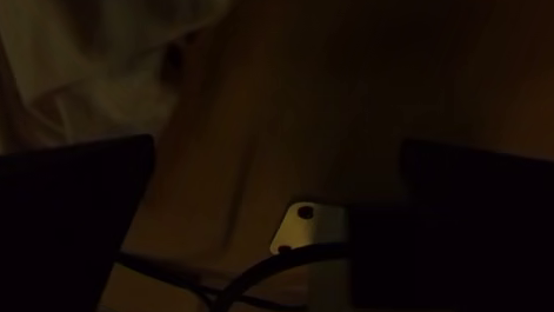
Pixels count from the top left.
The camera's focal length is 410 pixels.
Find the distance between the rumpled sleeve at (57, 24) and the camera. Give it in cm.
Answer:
10.7 centimeters
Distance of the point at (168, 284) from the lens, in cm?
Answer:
28.8 centimeters
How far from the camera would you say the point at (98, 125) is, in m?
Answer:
0.158 meters
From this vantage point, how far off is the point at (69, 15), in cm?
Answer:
10.5 centimeters
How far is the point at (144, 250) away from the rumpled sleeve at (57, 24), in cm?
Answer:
17.3 centimeters
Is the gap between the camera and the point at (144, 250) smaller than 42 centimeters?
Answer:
Yep
